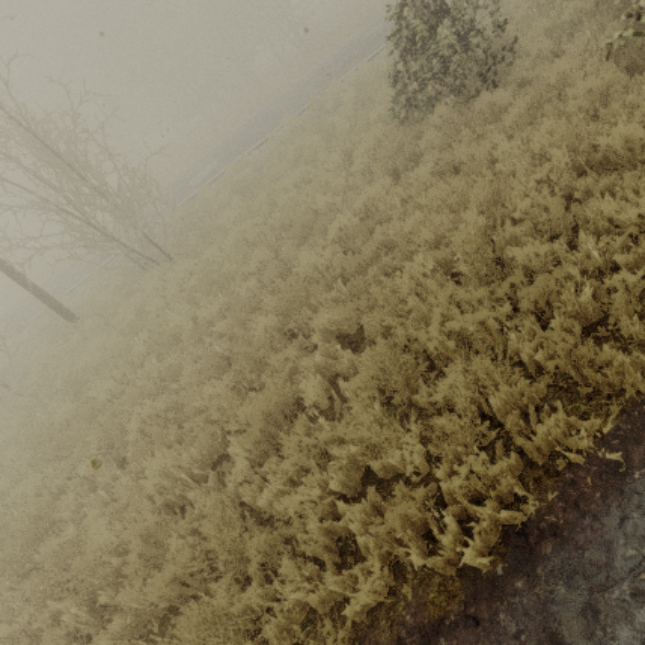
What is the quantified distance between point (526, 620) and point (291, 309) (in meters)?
4.93

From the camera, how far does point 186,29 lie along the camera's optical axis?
107 ft

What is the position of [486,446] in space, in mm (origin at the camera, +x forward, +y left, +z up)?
(4247, -1482, -1115)

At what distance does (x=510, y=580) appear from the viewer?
11.3 ft

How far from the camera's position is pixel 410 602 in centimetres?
379

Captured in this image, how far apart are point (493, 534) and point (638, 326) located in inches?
83.6

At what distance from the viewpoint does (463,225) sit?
19.3ft

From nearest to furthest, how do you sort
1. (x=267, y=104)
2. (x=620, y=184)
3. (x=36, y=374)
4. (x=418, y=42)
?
(x=620, y=184) < (x=418, y=42) < (x=36, y=374) < (x=267, y=104)

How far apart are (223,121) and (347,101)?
17.0 metres

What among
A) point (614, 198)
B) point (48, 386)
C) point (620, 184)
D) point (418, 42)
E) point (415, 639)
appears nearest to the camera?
point (415, 639)

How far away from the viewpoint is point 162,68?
32755mm

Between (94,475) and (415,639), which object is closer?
(415,639)

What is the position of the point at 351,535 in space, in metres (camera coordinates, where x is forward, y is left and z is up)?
(4.52, -0.29, -1.97)

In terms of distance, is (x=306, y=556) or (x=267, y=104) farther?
(x=267, y=104)

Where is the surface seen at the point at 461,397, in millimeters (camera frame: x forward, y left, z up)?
(4361, -1298, -684)

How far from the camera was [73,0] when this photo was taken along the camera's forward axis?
3055 centimetres

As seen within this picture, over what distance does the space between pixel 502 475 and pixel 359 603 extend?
1457 millimetres

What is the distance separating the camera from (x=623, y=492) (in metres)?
3.34

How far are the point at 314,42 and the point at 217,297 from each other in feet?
87.3

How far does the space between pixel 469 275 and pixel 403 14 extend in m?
5.74

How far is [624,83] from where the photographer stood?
20.5ft

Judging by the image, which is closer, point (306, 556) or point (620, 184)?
point (306, 556)

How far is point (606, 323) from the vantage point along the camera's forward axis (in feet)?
14.1
